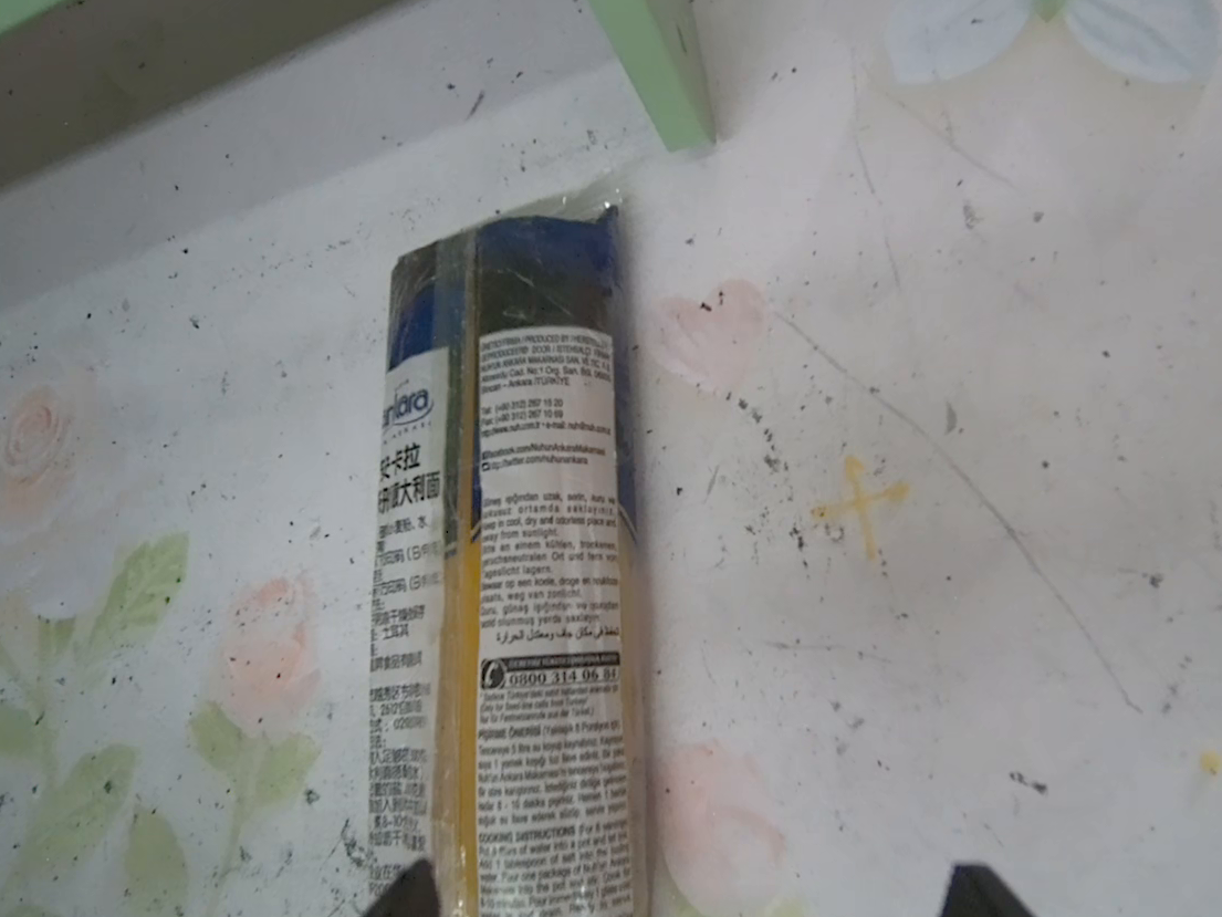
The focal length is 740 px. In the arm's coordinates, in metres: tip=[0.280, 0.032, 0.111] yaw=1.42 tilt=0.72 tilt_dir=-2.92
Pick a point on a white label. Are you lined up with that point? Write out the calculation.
White label: at (554, 812)
Where the gripper would land if lowered vertically: (818, 769)
Error right in the image ≈ -0.057 m
Error up in the image ≈ -0.008 m
Image right, in the arm's axes = (cos(yaw), sin(yaw)) = (cos(1.42), sin(1.42)) = (0.150, 0.989)
Image up, in the arm's axes = (-sin(yaw), cos(yaw)) = (-0.989, 0.150)
Move = error right * image right + error up * image up = -0.057 * (0.150, 0.989) + (-0.008) * (-0.989, 0.150) = (-0.001, -0.058) m
Target = tip + move = (0.280, 0.032) + (-0.001, -0.058) = (0.279, -0.026) m
Length of the move = sqrt((-0.001)^2 + (-0.058)^2) = 0.058 m
Lined up (within 0.02 m)? 0.058 >= 0.02, so no
